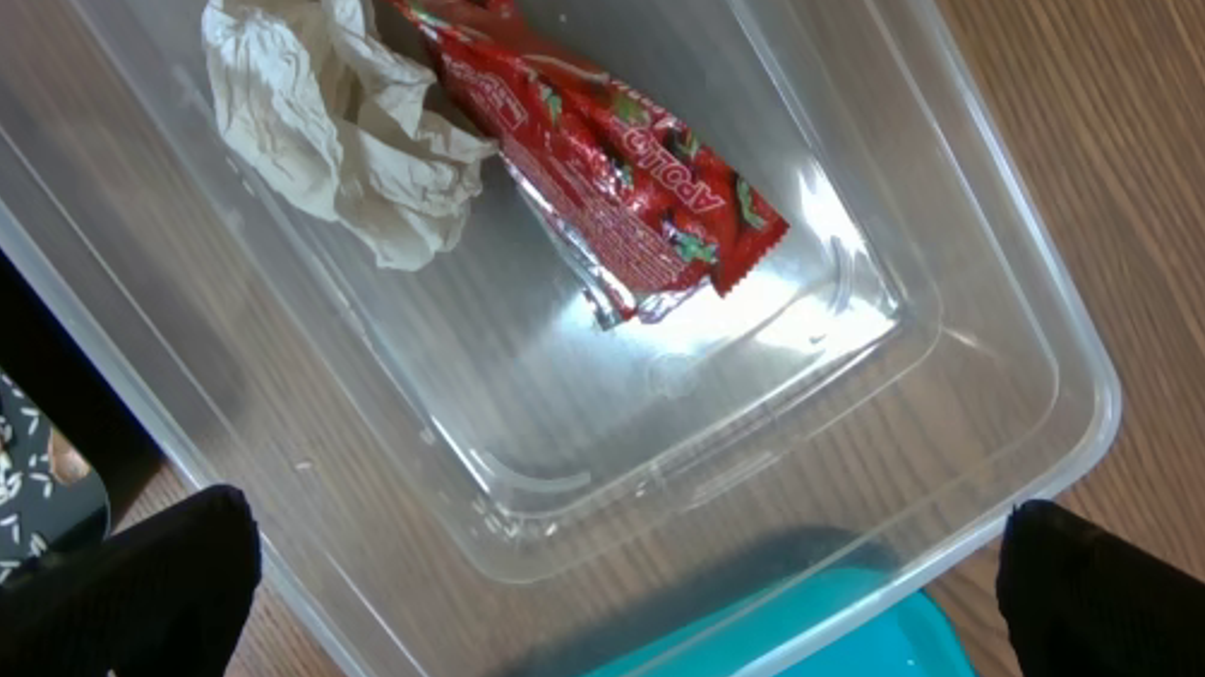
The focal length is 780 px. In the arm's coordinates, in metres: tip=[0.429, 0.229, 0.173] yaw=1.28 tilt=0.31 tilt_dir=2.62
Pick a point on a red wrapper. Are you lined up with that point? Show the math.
Red wrapper: pixel (663, 226)
Spot straight below the gripper: (595, 286)
Gap right in the image ≈ 0.019 m
Gap up in the image ≈ 0.020 m
Image right, in the arm's axes = (cos(yaw), sin(yaw)) = (cos(1.28), sin(1.28)) = (0.287, 0.958)
Image up, in the arm's axes = (-sin(yaw), cos(yaw)) = (-0.958, 0.287)
Move = gap right × image right + gap up × image up = 0.019 × (0.287, 0.958) + 0.020 × (-0.958, 0.287) = (-0.014, 0.024) m
New position = tip + move = (0.429, 0.229) + (-0.014, 0.024) = (0.415, 0.253) m
Distance to move = √((-0.014)² + 0.024²) = 0.028 m
Lined up (within 0.02 m)? 0.028 ≥ 0.02, so no
